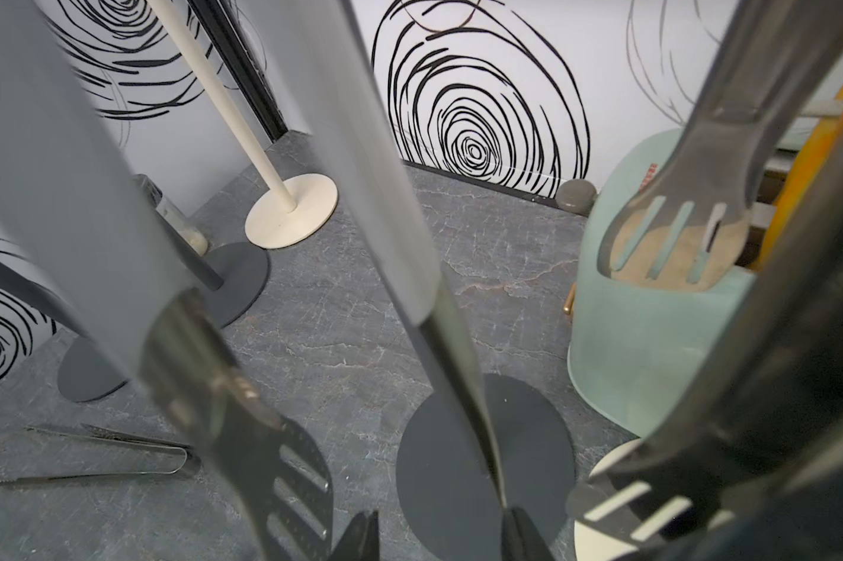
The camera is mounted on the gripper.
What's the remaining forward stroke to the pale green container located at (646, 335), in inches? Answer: About 4.7 in.
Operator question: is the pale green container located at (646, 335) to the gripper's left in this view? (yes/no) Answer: No.
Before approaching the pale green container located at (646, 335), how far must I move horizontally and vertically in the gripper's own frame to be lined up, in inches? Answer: Right 4.3 in and down 0.8 in.
